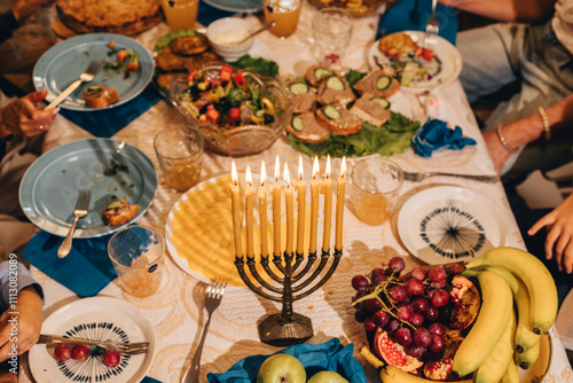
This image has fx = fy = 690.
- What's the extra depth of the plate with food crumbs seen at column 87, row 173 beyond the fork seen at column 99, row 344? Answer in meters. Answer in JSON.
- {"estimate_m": 0.26}
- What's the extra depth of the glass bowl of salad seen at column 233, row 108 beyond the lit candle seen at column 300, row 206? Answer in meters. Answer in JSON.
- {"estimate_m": 0.45}
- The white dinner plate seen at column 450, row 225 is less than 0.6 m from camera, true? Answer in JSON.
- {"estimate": false}
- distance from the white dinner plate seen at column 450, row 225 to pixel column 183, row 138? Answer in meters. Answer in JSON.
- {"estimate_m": 0.56}
